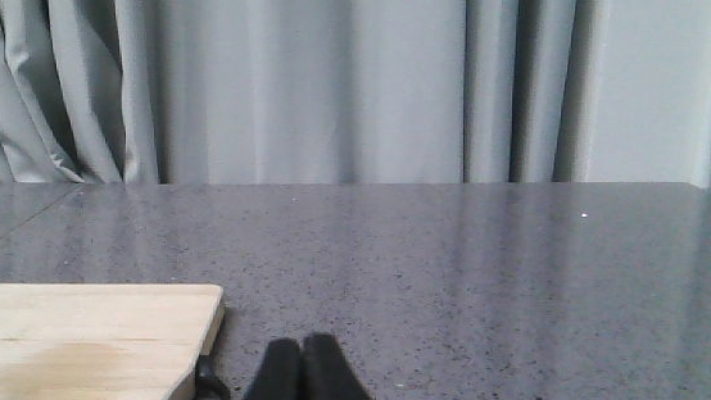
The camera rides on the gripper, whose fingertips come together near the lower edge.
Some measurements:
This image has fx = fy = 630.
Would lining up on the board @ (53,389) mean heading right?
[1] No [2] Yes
[1] No
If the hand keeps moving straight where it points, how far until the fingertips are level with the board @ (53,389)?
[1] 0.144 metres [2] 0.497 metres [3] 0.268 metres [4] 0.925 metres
[1] 0.144 metres
